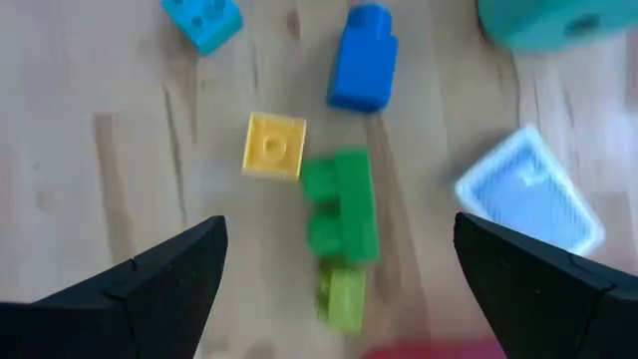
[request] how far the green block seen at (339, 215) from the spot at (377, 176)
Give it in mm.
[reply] About 44 mm, straight-line.
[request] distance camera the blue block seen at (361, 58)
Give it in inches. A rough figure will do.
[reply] Close to 7 in.
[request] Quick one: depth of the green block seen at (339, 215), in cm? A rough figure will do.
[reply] Estimated at 18 cm.
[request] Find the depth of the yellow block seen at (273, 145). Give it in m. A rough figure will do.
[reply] About 0.18 m from the camera.
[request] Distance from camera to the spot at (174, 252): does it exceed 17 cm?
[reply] No
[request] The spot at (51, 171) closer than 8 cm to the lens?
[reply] No
